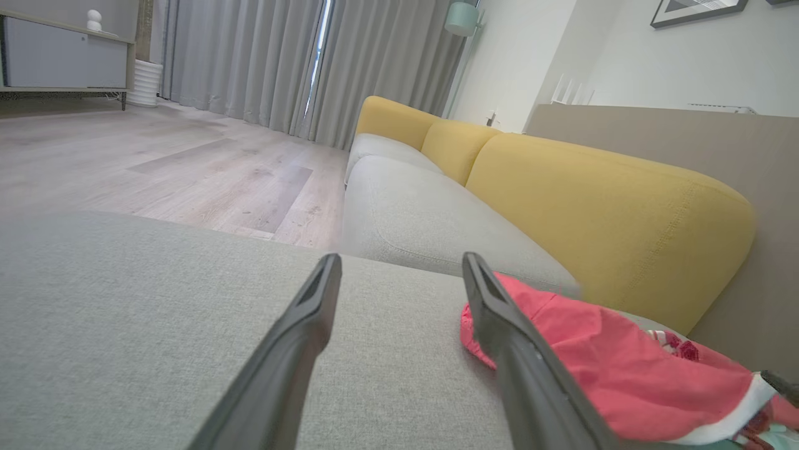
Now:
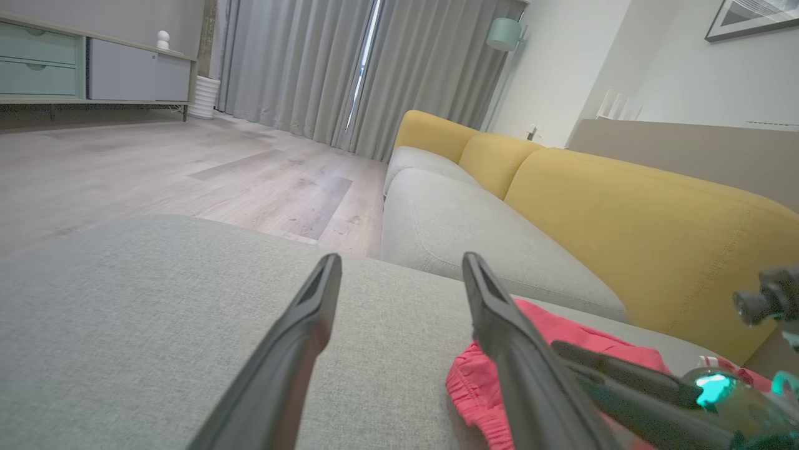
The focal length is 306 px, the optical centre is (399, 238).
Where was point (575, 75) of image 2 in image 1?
[530, 61]
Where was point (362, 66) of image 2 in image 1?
[318, 50]
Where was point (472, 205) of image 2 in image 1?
[431, 191]
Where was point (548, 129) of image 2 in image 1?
[506, 114]
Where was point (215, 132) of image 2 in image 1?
[159, 121]
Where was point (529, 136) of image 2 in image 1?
[488, 122]
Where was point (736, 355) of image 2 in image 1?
[681, 325]
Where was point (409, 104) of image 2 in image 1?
[369, 90]
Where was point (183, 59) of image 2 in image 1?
[119, 41]
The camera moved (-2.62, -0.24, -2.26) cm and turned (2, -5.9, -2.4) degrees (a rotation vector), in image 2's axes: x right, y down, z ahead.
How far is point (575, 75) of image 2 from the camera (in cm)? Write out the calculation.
Same point in image 1: (530, 61)
Lens distortion: small
Without the rotation = (530, 61) rotated by (-2, 5.9, 2.4) degrees = (574, 73)
Disparity in y = 73 − 75 = -2 px, too small to triangulate
Estimated depth ≈ 189.8 cm
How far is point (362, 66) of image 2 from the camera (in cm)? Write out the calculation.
Same point in image 1: (318, 50)
Lens distortion: small
Without the rotation = (318, 50) rotated by (-2, 5.9, 2.4) degrees = (360, 66)
Disparity in x = 360 − 362 = -2 px, too small to triangulate
Estimated depth ≈ 330.3 cm
